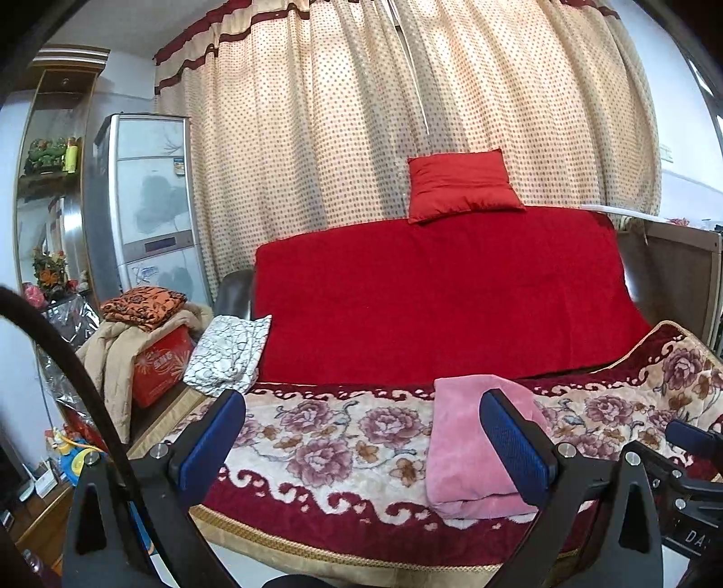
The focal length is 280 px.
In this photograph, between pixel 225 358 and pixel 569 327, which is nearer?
pixel 569 327

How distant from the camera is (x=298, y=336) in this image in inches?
37.39

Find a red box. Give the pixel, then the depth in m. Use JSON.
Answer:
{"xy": [161, 362], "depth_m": 0.734}

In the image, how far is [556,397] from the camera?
54.0 centimetres

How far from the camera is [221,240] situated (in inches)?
52.45

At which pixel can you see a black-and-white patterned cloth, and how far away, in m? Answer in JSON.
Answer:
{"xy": [228, 353], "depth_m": 0.872}

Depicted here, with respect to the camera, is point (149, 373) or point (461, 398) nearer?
point (461, 398)

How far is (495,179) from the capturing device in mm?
894

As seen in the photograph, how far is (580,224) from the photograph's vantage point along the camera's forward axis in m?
0.717

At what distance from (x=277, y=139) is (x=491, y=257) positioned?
108.1 cm

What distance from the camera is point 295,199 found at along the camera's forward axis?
47.16 inches

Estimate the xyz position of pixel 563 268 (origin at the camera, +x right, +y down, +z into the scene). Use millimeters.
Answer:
(649, -134, 708)

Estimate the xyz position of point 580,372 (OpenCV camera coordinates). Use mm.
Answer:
(647, 181, 611)

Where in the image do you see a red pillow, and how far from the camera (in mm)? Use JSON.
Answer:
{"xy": [461, 183], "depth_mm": 913}

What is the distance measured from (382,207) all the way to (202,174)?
1.016 m

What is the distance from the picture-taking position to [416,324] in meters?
0.838

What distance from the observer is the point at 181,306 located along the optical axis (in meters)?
0.857

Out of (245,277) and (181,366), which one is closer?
(181,366)

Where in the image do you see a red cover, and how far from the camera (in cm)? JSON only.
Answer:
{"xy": [443, 290], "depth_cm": 83.9}

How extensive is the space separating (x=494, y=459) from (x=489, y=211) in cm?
78.9

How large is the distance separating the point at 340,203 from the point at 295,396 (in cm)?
82.5
